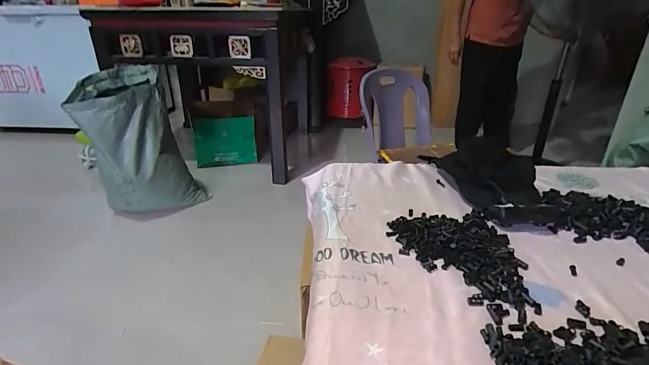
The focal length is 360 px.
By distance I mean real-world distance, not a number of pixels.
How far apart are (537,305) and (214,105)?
7.117 ft

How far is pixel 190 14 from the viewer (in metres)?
1.506

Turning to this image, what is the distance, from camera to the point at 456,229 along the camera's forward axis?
582 millimetres

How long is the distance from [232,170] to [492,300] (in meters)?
1.860

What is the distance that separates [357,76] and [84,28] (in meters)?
1.782

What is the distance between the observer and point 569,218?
0.629m

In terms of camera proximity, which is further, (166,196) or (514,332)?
(166,196)

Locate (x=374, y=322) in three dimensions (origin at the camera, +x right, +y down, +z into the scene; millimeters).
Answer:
(60, 167, 432)

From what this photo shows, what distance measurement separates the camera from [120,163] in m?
1.416

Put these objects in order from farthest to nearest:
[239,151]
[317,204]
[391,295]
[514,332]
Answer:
1. [239,151]
2. [317,204]
3. [391,295]
4. [514,332]

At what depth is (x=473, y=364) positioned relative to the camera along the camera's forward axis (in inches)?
14.96

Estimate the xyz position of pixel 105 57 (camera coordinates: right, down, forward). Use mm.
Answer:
(-919, -525, 1511)

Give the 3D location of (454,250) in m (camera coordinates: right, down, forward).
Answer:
(0.196, 0.102, 0.542)

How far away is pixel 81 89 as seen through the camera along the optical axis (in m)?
1.382

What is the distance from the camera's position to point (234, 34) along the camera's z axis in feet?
4.987

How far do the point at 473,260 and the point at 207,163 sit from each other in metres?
1.886

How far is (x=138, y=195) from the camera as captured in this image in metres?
1.520

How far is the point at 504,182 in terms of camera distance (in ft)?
2.403

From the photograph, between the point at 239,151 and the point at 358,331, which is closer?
the point at 358,331

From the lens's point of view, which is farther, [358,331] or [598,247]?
[598,247]

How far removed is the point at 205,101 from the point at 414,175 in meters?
1.878

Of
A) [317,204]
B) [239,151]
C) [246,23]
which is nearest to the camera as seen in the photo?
[317,204]

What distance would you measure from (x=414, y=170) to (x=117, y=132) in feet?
3.752
